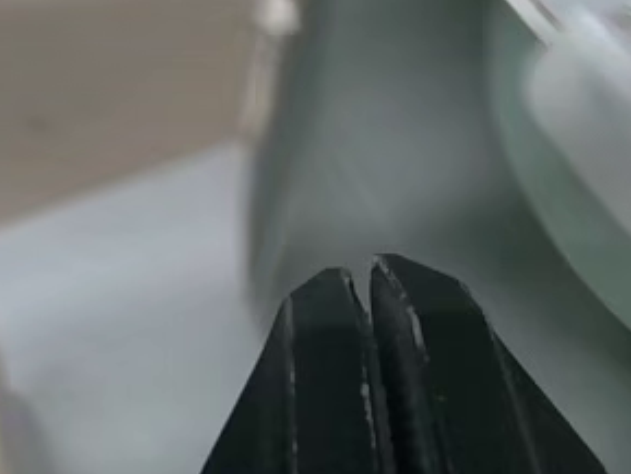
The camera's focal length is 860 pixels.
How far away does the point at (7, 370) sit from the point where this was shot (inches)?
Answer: 6.6
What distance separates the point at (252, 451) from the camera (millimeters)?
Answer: 67
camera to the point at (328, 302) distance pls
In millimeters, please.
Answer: 81
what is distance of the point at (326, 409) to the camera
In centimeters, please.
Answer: 6.8
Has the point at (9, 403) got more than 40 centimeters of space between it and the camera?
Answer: No.
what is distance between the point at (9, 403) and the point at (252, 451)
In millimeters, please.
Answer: 113
